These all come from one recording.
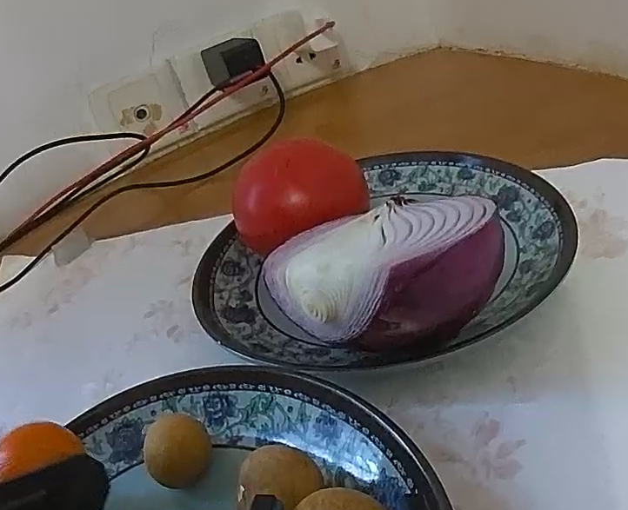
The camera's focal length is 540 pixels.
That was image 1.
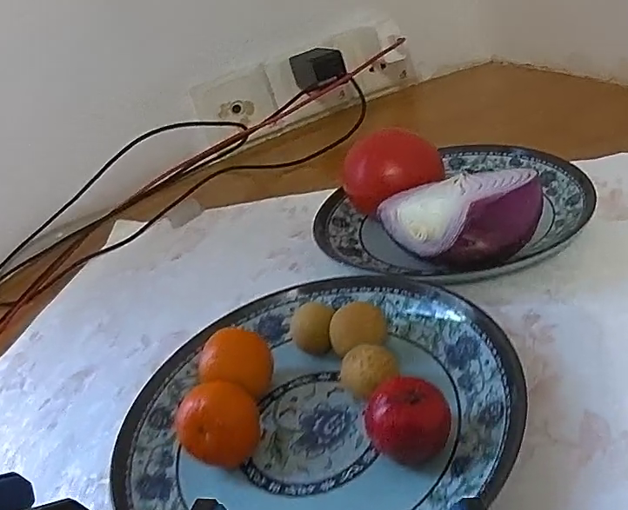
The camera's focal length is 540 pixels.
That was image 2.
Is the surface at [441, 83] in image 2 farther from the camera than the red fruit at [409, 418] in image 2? Yes.
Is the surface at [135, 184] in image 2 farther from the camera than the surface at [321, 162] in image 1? Yes.
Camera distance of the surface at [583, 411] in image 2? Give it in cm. 18.2
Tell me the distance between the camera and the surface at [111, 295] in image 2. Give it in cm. 39.9
